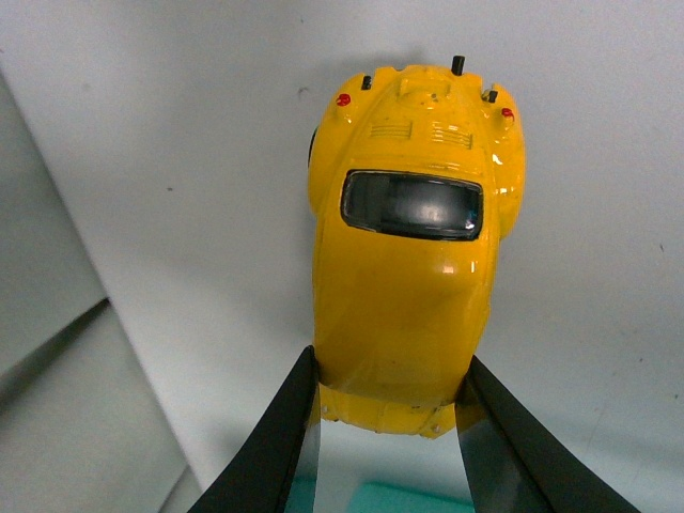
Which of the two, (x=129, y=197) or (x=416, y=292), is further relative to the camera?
(x=129, y=197)

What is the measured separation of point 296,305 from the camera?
0.552 feet

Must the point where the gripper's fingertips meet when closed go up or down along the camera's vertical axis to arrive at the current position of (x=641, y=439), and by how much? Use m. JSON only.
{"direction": "down", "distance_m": 0.043}

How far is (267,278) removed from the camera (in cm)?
16.6

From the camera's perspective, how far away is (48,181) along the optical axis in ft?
0.545

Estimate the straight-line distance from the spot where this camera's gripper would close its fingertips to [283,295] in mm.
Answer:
74

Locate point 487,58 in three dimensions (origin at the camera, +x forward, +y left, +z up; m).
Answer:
(0.110, -0.038, 0.053)

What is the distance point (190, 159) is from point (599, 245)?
0.443 ft

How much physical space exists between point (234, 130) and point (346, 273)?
0.082m

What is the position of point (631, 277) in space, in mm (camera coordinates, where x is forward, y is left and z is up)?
(126, -87, -4)

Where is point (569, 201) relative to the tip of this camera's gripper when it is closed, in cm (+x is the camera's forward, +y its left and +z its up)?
(1.9, -5.6, 3.9)

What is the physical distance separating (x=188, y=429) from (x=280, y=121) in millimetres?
189

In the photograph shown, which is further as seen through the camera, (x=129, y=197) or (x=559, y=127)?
(x=129, y=197)

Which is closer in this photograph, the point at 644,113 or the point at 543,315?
the point at 644,113

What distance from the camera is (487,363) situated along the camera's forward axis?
157mm

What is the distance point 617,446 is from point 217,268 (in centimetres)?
16.8

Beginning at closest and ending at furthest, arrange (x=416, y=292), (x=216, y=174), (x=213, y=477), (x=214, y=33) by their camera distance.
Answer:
(x=416, y=292)
(x=214, y=33)
(x=216, y=174)
(x=213, y=477)

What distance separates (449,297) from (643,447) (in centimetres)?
13.5

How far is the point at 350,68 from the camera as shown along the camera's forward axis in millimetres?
120

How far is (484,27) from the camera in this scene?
10.7 centimetres

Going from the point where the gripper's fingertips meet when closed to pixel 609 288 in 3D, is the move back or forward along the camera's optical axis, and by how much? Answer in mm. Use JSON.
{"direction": "forward", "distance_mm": 28}

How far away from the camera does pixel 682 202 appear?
4.45 inches

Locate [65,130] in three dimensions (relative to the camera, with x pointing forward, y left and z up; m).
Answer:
(0.163, 0.106, 0.051)

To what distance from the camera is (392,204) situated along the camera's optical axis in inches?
3.03

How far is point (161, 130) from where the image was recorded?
0.485ft

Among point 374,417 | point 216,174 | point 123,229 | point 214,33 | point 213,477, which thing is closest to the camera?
point 374,417

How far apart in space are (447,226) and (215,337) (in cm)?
14.8
